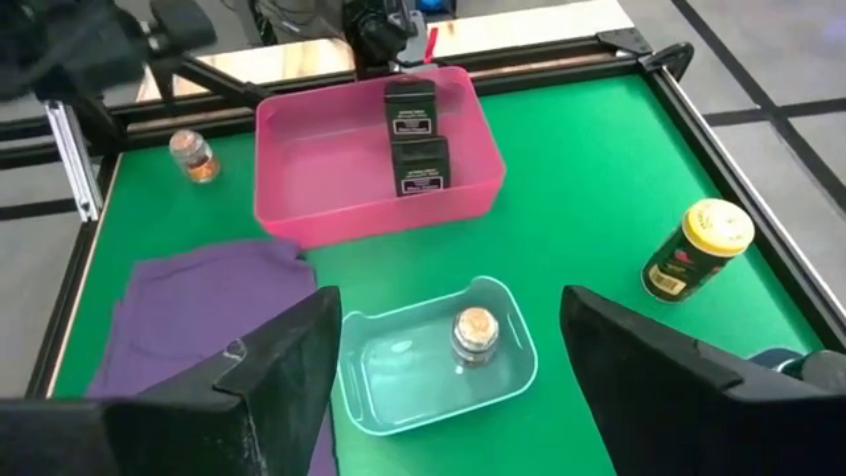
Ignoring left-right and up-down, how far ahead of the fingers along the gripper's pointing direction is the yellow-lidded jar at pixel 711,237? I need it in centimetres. 22.0 cm.
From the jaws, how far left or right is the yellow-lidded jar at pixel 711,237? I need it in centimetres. Right by 21.9 cm.
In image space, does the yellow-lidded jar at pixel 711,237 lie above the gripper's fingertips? Yes.
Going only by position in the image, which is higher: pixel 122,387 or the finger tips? The finger tips.
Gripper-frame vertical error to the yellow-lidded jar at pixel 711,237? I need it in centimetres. Down by 6.4 cm.
